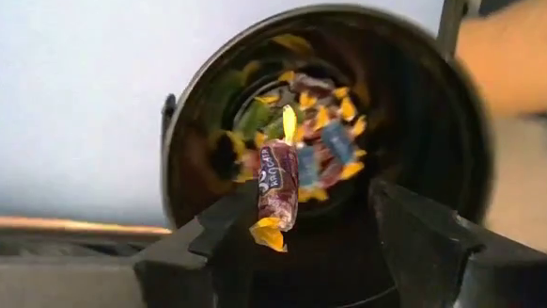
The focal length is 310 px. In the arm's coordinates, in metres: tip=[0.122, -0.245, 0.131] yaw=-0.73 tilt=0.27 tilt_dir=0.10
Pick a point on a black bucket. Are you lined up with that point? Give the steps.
Black bucket: pixel (433, 138)
Going straight down, the gripper lands at: (270, 143)
Gap right in the image: about 0.087 m
Gap up in the image: about 0.009 m
Image right, in the arm's axes = (cos(yaw), sin(yaw)) = (cos(-0.73), sin(-0.73)) = (0.745, -0.667)
Image up, in the arm's axes = (-sin(yaw), cos(yaw)) = (0.667, 0.745)
Move = gap right * image right + gap up * image up = 0.087 * (0.745, -0.667) + 0.009 * (0.667, 0.745) = (0.071, -0.051) m
Target = tip + move = (0.122, -0.245) + (0.071, -0.051) = (0.193, -0.296) m
Distance to move = sqrt(0.071^2 + (-0.051)^2) = 0.087 m
Lined up (within 0.02 m)? 0.087 >= 0.02, so no
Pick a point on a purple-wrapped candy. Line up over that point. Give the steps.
Purple-wrapped candy: pixel (275, 187)
Going straight down, the gripper lands at: (270, 143)
Gap right in the image: about -0.014 m
Gap up in the image: about 0.005 m (measured parallel to the ground, though from here the point appears below the landing spot)
Image right, in the arm's axes = (cos(yaw), sin(yaw)) = (cos(-0.73), sin(-0.73)) = (0.745, -0.667)
Image up, in the arm's axes = (-sin(yaw), cos(yaw)) = (0.667, 0.745)
Move = gap right * image right + gap up * image up = -0.014 * (0.745, -0.667) + 0.005 * (0.667, 0.745) = (-0.007, 0.013) m
Target = tip + move = (0.122, -0.245) + (-0.007, 0.013) = (0.115, -0.232) m
Distance to move = sqrt((-0.007)^2 + 0.013^2) = 0.015 m
Already lined up (within 0.02 m)? 0.015 < 0.02, so yes
